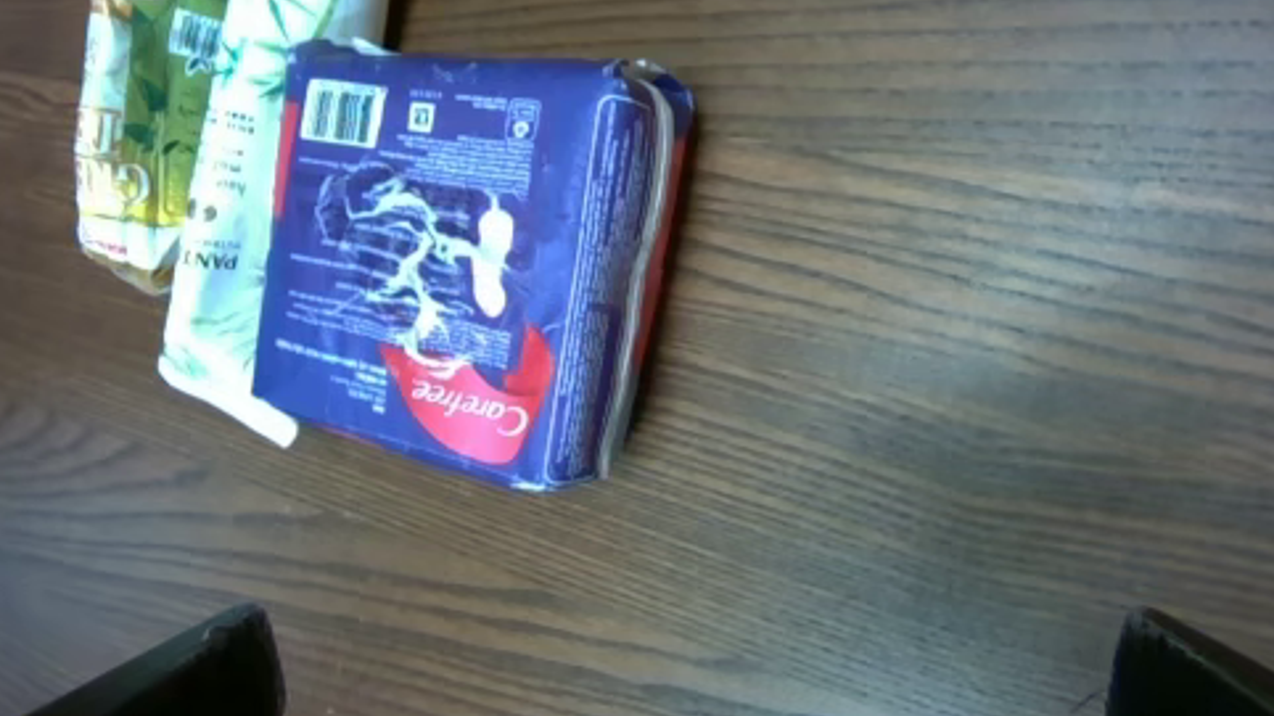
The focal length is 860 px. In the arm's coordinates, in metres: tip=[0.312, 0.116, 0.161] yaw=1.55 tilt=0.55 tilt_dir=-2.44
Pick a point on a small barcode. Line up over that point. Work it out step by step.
Small barcode: at (342, 104)
Spot straight below the gripper: (911, 443)
Gap right in the image ~ -0.162 m
Gap up in the image ~ 0.102 m
Image right, in the arm's axes = (cos(yaw), sin(yaw)) = (cos(1.55), sin(1.55)) = (0.021, 1.000)
Image up, in the arm's axes = (-sin(yaw), cos(yaw)) = (-1.000, 0.021)
Move = gap right * image right + gap up * image up = -0.162 * (0.021, 1.000) + 0.102 * (-1.000, 0.021) = (-0.105, -0.160) m
Target = tip + move = (0.312, 0.116) + (-0.105, -0.160) = (0.207, -0.044) m
Distance to move = sqrt((-0.105)**2 + (-0.160)**2) = 0.191 m
Lined up before the move (within 0.02 m)? 0.191 >= 0.02, so no
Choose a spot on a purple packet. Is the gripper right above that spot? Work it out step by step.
Purple packet: at (477, 180)
Spot straight below the gripper: (911, 443)
Gap right in the image ~ -0.113 m
Gap up in the image ~ 0.076 m
Image right, in the arm's axes = (cos(yaw), sin(yaw)) = (cos(1.55), sin(1.55)) = (0.021, 1.000)
Image up, in the arm's axes = (-sin(yaw), cos(yaw)) = (-1.000, 0.021)
Move = gap right * image right + gap up * image up = -0.113 * (0.021, 1.000) + 0.076 * (-1.000, 0.021) = (-0.078, -0.111) m
Target = tip + move = (0.312, 0.116) + (-0.078, -0.111) = (0.234, 0.005) m
Distance to move = sqrt((-0.078)**2 + (-0.111)**2) = 0.136 m
Lined up (within 0.02 m)? 0.136 >= 0.02, so no
